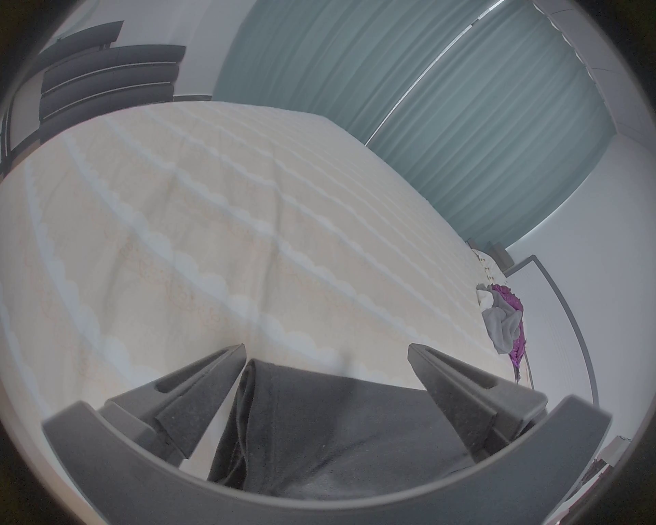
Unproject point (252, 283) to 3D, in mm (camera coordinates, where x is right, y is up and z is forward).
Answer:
(-60, -16, 135)

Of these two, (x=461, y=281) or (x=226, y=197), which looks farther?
(x=461, y=281)

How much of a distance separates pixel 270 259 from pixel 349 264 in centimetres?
9.9

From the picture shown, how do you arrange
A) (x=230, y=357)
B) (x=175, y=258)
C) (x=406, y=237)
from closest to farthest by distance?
(x=230, y=357)
(x=175, y=258)
(x=406, y=237)

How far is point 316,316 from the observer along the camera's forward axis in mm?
151

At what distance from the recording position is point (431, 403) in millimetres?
146

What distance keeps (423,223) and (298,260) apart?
1.873ft

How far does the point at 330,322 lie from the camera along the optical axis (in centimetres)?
15.5

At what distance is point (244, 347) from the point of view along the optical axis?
0.096 metres

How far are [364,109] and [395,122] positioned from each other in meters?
0.258

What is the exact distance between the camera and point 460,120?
893 mm

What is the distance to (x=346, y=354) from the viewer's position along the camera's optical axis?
145 mm

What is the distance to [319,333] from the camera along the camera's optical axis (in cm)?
14.4

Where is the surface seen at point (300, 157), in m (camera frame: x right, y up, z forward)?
(-0.054, 0.215, 0.326)

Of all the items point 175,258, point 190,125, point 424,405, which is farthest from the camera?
point 190,125

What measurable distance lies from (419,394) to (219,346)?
0.193 metres

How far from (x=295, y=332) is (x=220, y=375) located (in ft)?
0.235

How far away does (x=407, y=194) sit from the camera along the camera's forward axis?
2.457 ft

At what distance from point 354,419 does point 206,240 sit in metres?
0.179

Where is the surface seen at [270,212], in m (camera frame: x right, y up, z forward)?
(-0.064, 0.057, 0.189)

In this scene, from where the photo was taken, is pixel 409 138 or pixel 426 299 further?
pixel 409 138

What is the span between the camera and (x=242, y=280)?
131 millimetres

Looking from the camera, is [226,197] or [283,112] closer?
[226,197]
